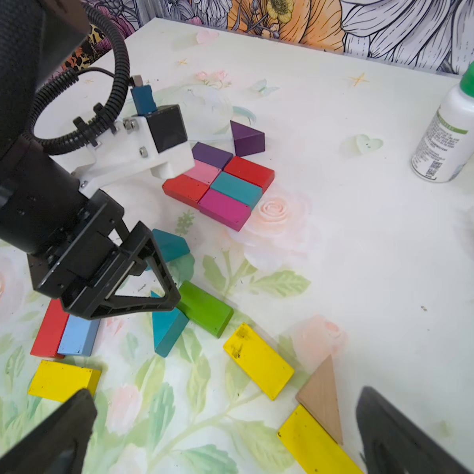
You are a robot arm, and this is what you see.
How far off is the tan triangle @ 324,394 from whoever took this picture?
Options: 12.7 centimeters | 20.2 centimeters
20.2 centimeters
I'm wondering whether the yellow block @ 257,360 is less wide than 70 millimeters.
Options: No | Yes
Yes
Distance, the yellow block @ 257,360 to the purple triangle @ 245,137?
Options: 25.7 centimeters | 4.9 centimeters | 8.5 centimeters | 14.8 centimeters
25.7 centimeters
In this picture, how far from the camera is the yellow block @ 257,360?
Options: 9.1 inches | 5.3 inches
9.1 inches
